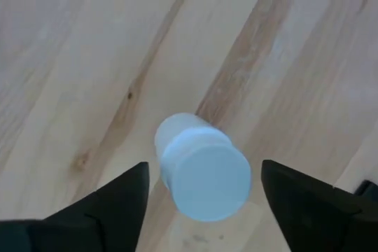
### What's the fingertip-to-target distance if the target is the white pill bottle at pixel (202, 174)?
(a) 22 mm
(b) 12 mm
(a) 22 mm

